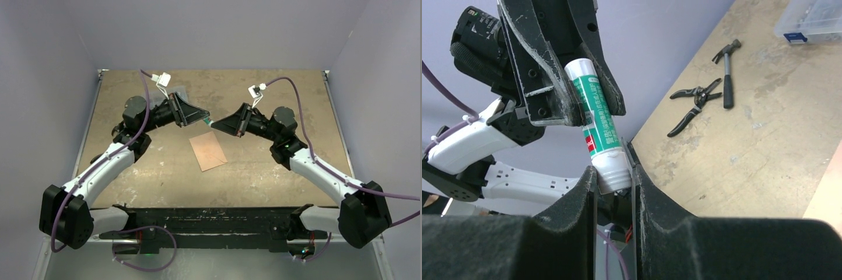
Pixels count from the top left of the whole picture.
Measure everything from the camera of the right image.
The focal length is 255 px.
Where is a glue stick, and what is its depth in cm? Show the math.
Location: (600, 125)
Edge pixels: (580, 59), (617, 189)
Size in pixels = √((617 − 580)² + (189 − 59)²) = 135 px
Real size ≈ 8.1 cm
Depth = focal length × real size / size in pixels = 255 × 8.1 / 135 = 15.3 cm
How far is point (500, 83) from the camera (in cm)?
28.4
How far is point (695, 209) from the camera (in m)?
0.470
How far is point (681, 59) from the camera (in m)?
0.725
